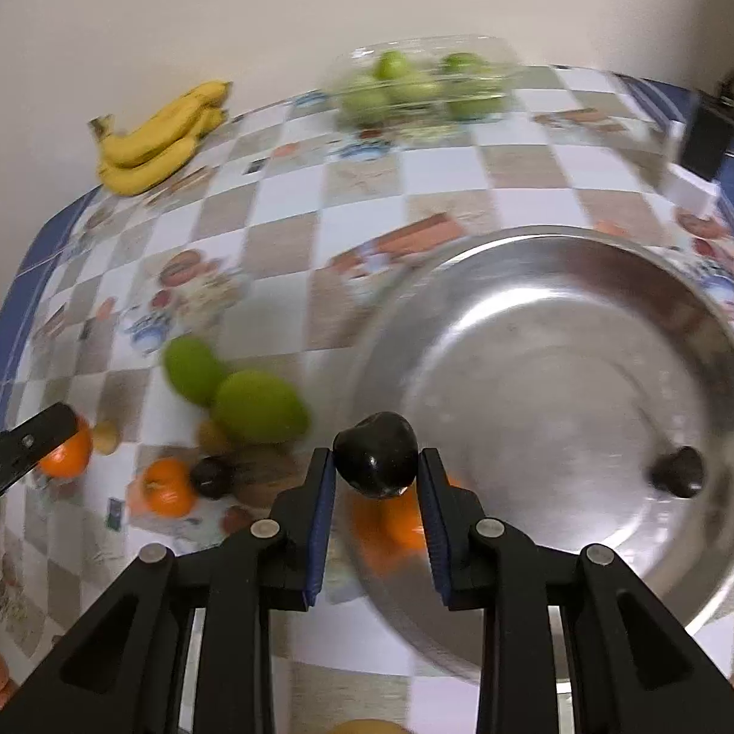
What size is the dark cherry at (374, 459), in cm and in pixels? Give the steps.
True span ≈ 2.7 cm
Edges: (342, 477), (415, 438)
Apparent span = sqrt((415 - 342)^2 + (477 - 438)^2) = 83 px
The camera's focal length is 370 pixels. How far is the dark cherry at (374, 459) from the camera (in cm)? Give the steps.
Depth = focal length * true span / apparent span = 370 * 2.7 / 83 = 12.0 cm
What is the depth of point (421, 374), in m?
0.196
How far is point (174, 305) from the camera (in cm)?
27.2
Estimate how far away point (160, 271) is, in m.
0.296
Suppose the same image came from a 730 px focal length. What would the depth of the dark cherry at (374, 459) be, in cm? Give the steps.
Depth = focal length * true span / apparent span = 730 * 2.7 / 83 = 23.7 cm
